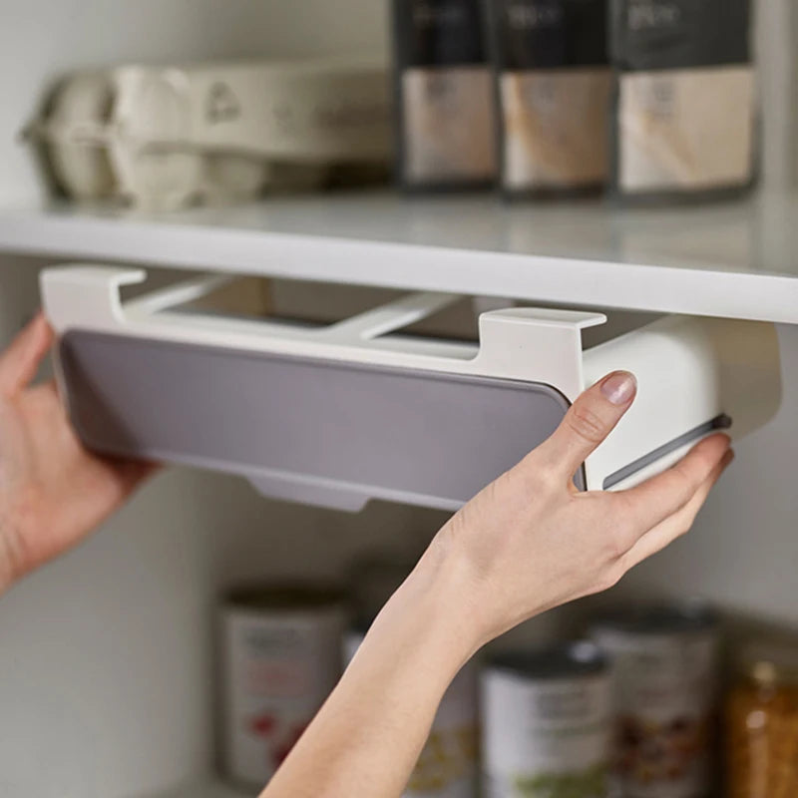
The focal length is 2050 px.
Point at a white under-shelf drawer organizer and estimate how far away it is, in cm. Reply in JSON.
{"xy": [386, 390], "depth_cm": 91.8}
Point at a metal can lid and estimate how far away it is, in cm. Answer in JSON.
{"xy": [660, 619], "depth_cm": 124.4}
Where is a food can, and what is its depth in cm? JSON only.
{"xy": [274, 671], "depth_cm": 126.5}
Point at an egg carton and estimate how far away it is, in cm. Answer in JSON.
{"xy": [215, 129], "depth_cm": 114.0}
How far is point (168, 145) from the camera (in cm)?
111.4
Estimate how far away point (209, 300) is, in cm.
108.3
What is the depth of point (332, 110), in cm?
121.1
